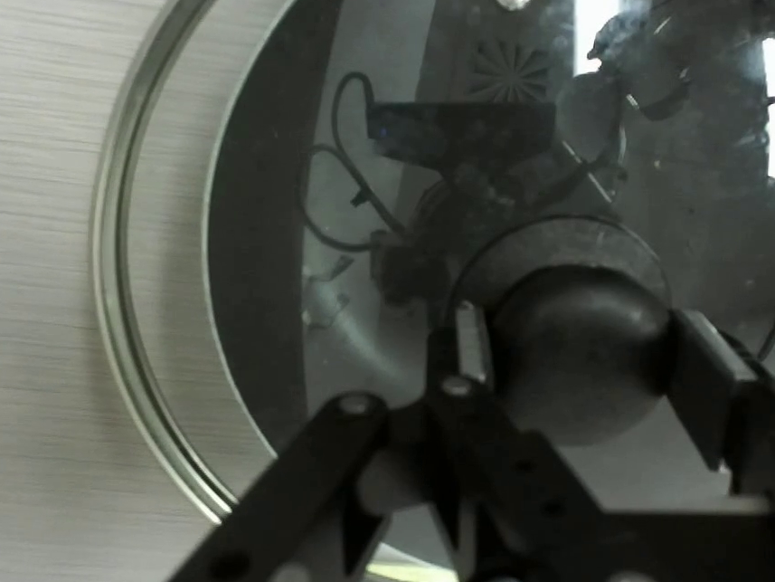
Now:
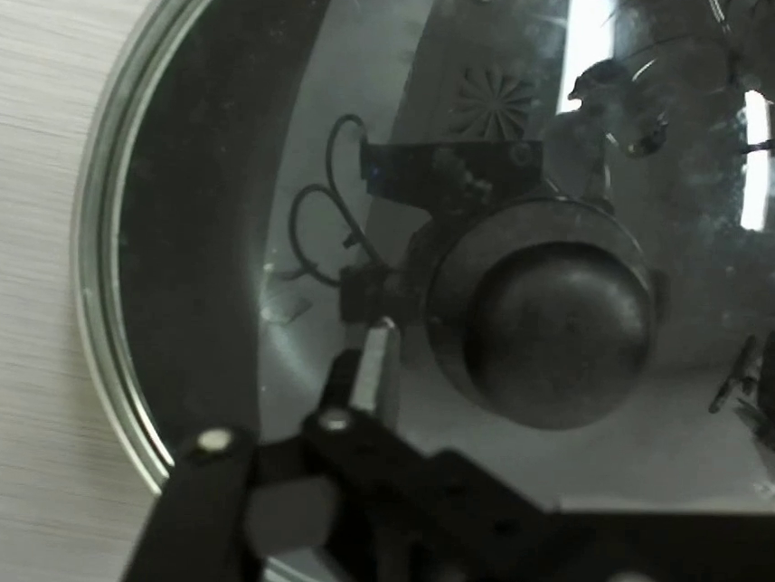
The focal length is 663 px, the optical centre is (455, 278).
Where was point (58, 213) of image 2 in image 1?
[146, 230]
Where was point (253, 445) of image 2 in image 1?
on the gripper
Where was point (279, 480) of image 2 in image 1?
on the gripper
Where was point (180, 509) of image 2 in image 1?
on the gripper
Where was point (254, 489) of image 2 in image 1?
on the gripper
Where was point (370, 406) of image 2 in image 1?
on the gripper
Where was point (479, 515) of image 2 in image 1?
on the gripper
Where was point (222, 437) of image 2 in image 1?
on the gripper
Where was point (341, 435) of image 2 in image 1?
on the gripper
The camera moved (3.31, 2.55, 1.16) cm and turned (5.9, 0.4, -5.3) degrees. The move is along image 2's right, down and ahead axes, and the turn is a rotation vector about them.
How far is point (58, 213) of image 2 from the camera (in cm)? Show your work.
In image 1: (146, 230)
Lens distortion: small
With the camera's turn undone = (146, 230) rotated by (-5.9, -0.4, 5.3) degrees = (144, 270)
Shift in x = 144 - 58 = 86 px
Pixels from centre = 144 - 455 = -311 px
Depth = (focal length · move right - pixels from centre · move ahead) / shift = (663 · 3.31 - (-311) · 1.16) / 86 = (2194.53 - (-360.76)) / 86 = 2555.29 / 86 = 29.7 cm
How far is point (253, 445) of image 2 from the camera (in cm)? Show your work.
In image 1: it moves with the camera, so can't triangulate
Estimated depth ≈ 10.8 cm
